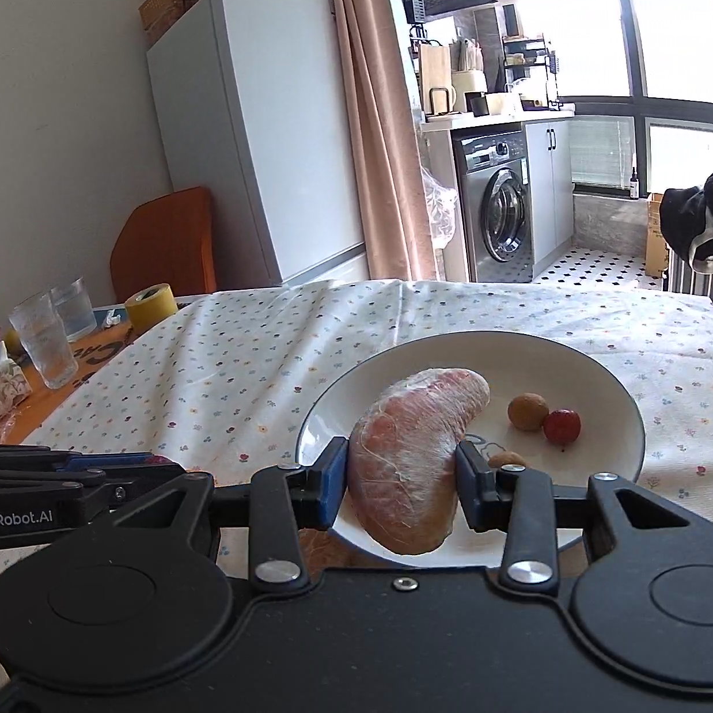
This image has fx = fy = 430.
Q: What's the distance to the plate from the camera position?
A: The distance between the lens and the plate is 25.1 cm.
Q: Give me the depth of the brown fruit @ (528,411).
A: In camera coordinates, the brown fruit @ (528,411) has a depth of 26.9 cm.
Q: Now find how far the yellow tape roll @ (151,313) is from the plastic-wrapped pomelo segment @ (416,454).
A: In the real scene, the plastic-wrapped pomelo segment and the yellow tape roll are separated by 57.7 cm, point to point.
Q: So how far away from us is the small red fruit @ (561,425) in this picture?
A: The small red fruit @ (561,425) lies at roughly 25.0 cm from the camera.
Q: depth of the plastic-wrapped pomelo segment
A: The scene depth at the plastic-wrapped pomelo segment is 12.1 cm.
